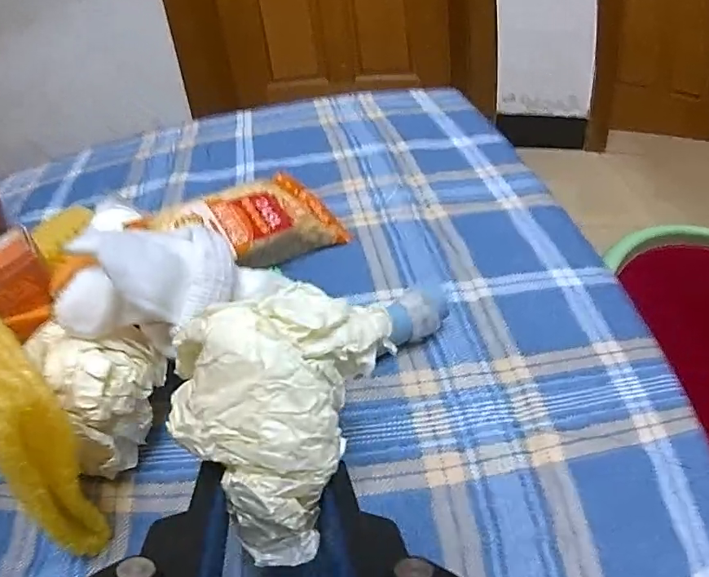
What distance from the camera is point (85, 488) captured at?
15.3cm

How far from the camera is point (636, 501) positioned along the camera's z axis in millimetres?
142

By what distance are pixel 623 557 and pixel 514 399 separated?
0.072 metres

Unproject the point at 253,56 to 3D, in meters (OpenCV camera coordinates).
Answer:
(-0.321, -0.819, 1.598)

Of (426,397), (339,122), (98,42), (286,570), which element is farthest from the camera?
(98,42)

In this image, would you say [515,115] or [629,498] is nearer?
[629,498]

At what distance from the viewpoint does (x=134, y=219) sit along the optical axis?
0.770 feet

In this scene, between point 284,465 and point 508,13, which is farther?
point 508,13

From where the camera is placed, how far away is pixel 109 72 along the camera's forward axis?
1354mm

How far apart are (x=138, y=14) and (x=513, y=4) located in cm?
112.0

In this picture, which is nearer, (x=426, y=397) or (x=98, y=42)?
(x=426, y=397)

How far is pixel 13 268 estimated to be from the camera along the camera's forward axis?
182 mm

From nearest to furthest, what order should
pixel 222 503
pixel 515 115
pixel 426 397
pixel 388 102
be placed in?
pixel 222 503 → pixel 426 397 → pixel 388 102 → pixel 515 115

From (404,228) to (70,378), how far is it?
0.591ft

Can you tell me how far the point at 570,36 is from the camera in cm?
136.2

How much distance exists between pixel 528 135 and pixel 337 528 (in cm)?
171.3

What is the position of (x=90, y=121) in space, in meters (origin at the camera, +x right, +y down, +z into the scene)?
(-0.853, -0.592, 1.452)

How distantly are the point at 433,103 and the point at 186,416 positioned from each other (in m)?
0.367

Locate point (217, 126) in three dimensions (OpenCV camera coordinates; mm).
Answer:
(-111, -140, 402)

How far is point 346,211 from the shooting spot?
0.917 feet

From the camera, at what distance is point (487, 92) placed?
58.61 inches

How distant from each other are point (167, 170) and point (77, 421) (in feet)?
0.829

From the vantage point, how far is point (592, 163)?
1.547 m
